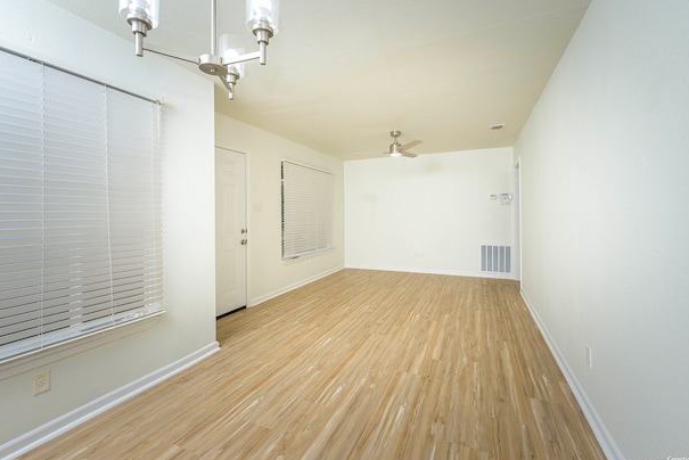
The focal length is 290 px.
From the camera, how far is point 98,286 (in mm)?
2001

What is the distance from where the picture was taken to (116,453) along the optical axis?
1.64 m

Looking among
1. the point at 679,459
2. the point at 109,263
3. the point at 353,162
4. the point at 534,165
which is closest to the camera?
the point at 679,459

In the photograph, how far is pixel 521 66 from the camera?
2436 millimetres

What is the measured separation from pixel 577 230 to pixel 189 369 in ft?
10.6

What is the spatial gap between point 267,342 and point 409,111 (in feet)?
10.1

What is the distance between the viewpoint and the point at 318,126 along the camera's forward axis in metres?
4.19

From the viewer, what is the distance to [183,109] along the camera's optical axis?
2.53 metres

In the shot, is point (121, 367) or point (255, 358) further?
point (255, 358)

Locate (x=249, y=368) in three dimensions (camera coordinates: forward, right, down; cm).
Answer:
(250, -80, 118)

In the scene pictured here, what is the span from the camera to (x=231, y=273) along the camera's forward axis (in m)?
3.98

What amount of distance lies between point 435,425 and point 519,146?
432 centimetres

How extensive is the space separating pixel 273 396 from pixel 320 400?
340 mm

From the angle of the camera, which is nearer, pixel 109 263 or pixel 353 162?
pixel 109 263

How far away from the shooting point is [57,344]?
178 cm

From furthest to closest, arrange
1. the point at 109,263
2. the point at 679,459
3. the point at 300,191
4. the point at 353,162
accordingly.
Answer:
the point at 353,162
the point at 300,191
the point at 109,263
the point at 679,459

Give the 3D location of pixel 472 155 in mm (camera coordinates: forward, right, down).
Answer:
(5775, 2574, -1505)

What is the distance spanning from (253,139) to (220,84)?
1420 mm

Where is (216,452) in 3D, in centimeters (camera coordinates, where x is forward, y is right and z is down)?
(162, -70, 122)

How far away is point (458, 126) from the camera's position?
4163mm

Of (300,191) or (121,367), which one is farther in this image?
(300,191)

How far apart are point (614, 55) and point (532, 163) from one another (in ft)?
7.47

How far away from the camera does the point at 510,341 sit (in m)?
2.91
